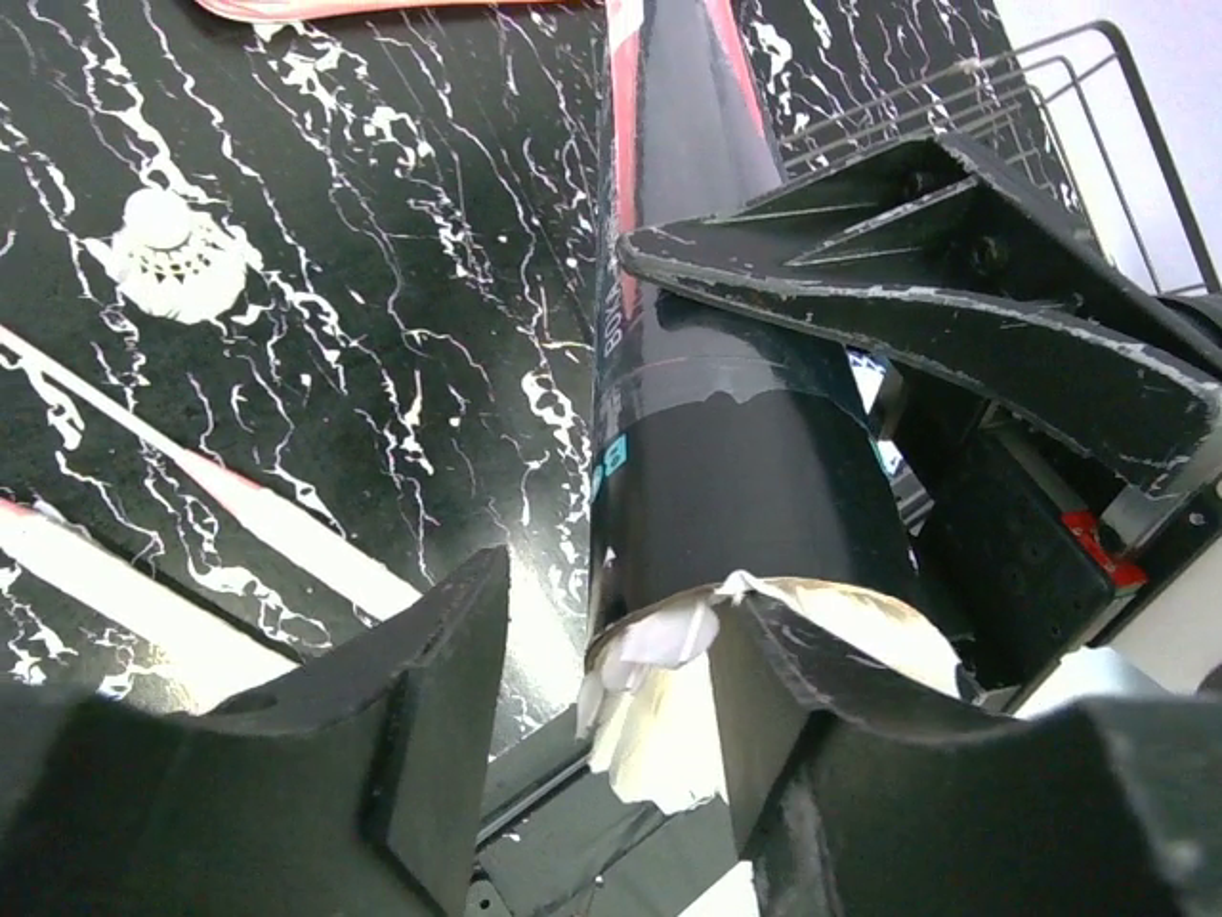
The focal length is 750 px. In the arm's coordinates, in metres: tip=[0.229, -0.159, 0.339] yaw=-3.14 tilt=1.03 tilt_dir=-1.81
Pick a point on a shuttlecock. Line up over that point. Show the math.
Shuttlecock: at (650, 709)
Going straight down, the gripper lands at: (604, 562)
Gap right in the picture ≈ 0.008 m
Gap up in the picture ≈ -0.028 m
Picture right, in the arm's axes = (cos(yaw), sin(yaw)) = (cos(-3.14), sin(-3.14)) = (-1.000, -0.002)
Picture up, in the arm's axes = (-sin(yaw), cos(yaw)) = (0.002, -1.000)
Move = gap right × picture right + gap up × picture up = 0.008 × (-1.000, -0.002) + (-0.028) × (0.002, -1.000) = (-0.008, 0.028) m
Target = tip + move = (0.229, -0.159) + (-0.008, 0.028) = (0.221, -0.131) m
Length of the move = √((-0.008)² + 0.028²) = 0.029 m
Already lined up (within 0.02 m)? 0.029 ≥ 0.02, so no
